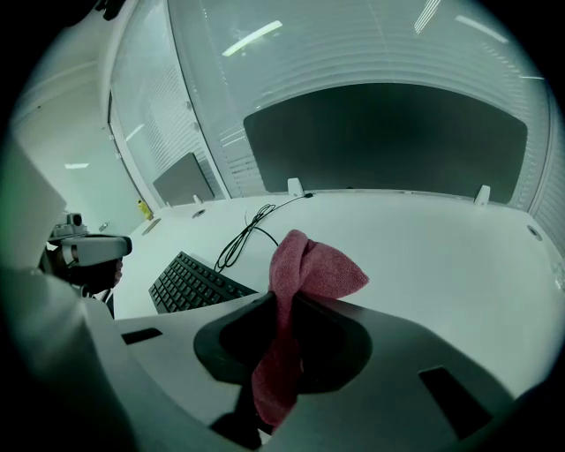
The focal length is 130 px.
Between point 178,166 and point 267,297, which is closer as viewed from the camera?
point 267,297

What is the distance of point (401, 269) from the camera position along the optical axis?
0.461 feet

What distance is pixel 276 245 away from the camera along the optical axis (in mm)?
245

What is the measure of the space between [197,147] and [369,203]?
2.230 ft

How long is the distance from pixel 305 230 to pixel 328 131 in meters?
0.228

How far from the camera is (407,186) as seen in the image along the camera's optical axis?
0.818 ft

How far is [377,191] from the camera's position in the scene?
0.958 feet

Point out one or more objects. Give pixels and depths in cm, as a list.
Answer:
- cloth (310, 270): 10.9 cm
- keyboard (190, 283): 18.7 cm

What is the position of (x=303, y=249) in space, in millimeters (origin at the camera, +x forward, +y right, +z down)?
(121, 15, 20)

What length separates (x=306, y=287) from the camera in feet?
0.342

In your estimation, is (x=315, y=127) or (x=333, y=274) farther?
(x=315, y=127)

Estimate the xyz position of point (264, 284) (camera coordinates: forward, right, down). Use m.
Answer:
(0.185, -0.033, 0.083)

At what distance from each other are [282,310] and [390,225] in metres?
0.230

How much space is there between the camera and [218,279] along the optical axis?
18.3cm

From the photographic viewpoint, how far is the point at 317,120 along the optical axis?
24.4 cm

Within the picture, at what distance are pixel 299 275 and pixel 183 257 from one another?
0.284m

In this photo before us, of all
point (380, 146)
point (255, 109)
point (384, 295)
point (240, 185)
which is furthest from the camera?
point (240, 185)

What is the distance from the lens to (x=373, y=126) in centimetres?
20.7
